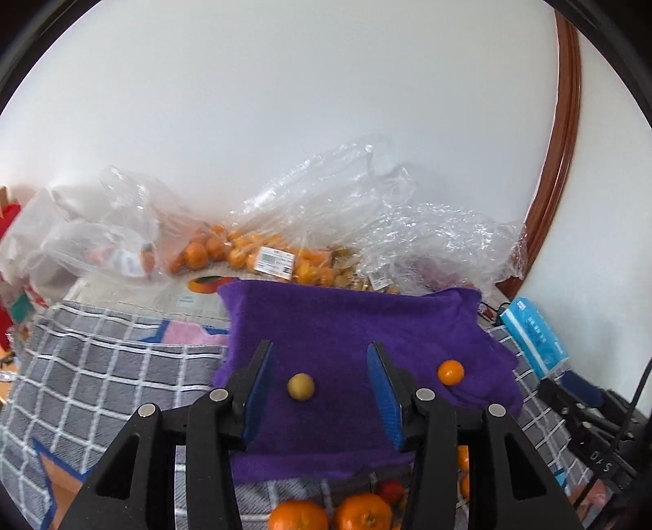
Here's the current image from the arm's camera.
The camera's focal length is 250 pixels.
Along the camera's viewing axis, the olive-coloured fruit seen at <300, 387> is 20.8 cm out.
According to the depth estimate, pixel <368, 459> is 15.1 cm from the camera.
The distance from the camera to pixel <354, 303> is 32.4 cm.
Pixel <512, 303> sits 36.6 cm from the camera.
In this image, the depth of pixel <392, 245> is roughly 35.8 cm.
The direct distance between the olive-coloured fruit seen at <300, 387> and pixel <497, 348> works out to 28.3 cm.
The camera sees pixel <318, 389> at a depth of 23.0 cm.
